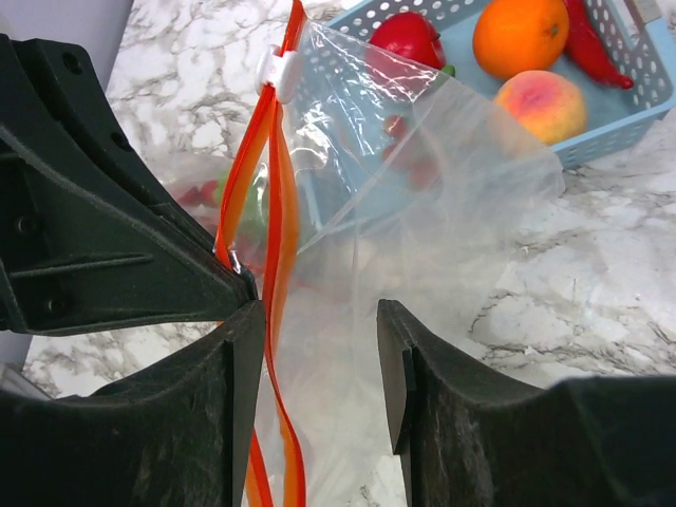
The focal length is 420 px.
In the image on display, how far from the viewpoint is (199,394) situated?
75 millimetres

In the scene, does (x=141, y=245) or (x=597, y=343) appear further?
(x=597, y=343)

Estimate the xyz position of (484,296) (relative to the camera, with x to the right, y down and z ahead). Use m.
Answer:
(0.135, 0.038, 0.389)

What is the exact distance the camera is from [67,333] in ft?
0.495

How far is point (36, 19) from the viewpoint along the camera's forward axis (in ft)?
2.033

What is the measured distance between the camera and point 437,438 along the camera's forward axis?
2.50 inches

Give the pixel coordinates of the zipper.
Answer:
[277, 243]

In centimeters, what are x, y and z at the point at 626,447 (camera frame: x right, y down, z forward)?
(2.2, 1.4, 3.1)

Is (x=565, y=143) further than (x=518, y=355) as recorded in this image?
No

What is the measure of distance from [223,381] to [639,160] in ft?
1.300

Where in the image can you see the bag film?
[423, 211]

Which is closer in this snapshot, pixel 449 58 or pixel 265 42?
pixel 449 58

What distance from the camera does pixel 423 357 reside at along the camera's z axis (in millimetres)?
90

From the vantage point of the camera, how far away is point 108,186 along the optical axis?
138mm

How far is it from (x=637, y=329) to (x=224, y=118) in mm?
525

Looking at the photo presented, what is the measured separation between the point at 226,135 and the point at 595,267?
46.0 cm

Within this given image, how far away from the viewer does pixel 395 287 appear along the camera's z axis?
418mm

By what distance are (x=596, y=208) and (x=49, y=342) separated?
2.592 ft

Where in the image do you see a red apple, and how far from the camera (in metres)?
(408, 38), 0.378 metres

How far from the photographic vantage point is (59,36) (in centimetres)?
65.1
